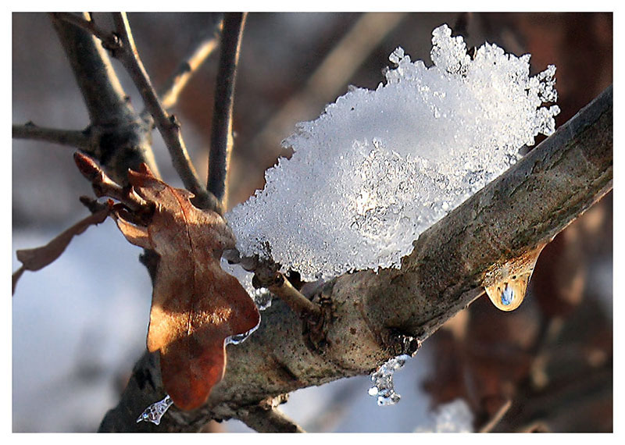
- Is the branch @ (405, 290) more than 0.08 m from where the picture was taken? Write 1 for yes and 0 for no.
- 1
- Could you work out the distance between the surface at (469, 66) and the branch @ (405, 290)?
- 0.040 m
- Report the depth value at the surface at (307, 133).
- 0.159 m
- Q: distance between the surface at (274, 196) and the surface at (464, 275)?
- 0.035 m
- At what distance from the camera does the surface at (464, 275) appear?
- 0.148 m
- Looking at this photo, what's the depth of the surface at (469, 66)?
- 0.161 m
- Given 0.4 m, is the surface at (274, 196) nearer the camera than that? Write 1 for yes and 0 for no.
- 1
